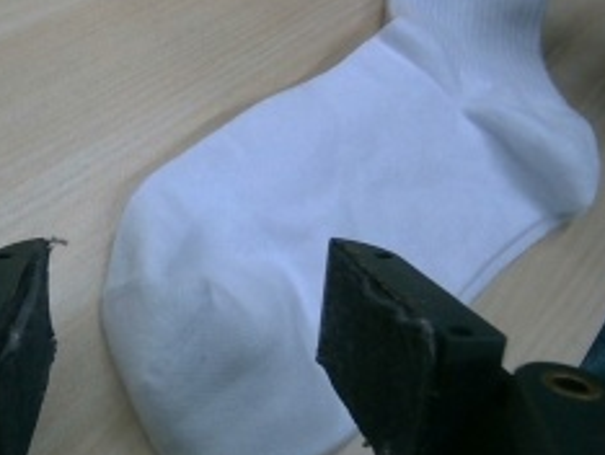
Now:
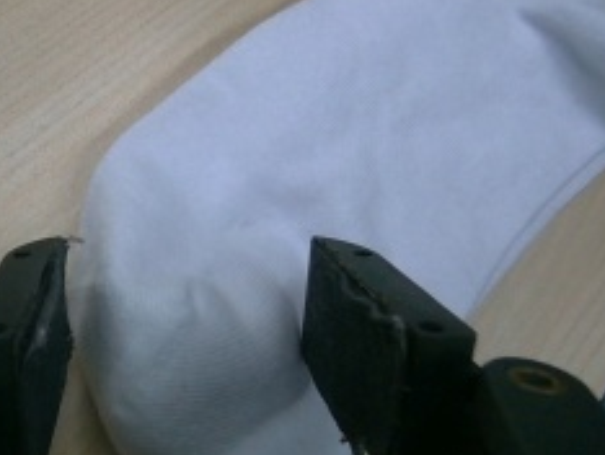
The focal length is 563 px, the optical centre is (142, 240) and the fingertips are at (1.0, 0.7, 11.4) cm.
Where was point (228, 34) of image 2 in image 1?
[237, 108]
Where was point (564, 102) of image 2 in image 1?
[502, 183]
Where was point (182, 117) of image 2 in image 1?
[200, 164]
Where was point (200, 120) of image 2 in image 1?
[215, 167]
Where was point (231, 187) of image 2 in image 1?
[239, 220]
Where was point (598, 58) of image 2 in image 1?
[525, 150]
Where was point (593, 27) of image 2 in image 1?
[519, 125]
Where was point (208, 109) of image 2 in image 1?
[221, 160]
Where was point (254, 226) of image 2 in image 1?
[257, 252]
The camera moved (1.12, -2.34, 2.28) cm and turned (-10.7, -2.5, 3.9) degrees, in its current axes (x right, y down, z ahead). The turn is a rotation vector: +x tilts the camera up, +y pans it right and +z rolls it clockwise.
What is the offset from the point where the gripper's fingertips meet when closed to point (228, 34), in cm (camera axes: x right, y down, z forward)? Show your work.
Same point in image 1: (237, 108)
Lens distortion: small
Without the rotation = (237, 108) rotated by (10.7, 2.5, -3.9) degrees = (256, -19)
Shift in y = -19 - 34 = -53 px
Pixels from centre = -19 - 240 = -259 px
Depth = (focal length * move down - pixels from centre * move ahead) / shift = (563 * (-2.34) - (-259) * 2.28) / (-53) = (-1317.42 - (-590.52)) / (-53) = -726.9 / (-53) = 13.7 cm
Right of the camera = (x - centre x) * depth / focal length = (228 - 142) * 13.7 / 563 = 2.1 cm
Down from the camera = (y - centre y) * depth / focal length = (34 - 240) * 13.7 / 563 = -5.0 cm
From the fingertips = (right, down, depth) - fingertips = (2.1, -5.0, 13.7) - (1.0, 0.7, 11.4) = (1.1, -5.7, 2.3) cm
Between the fingers? no
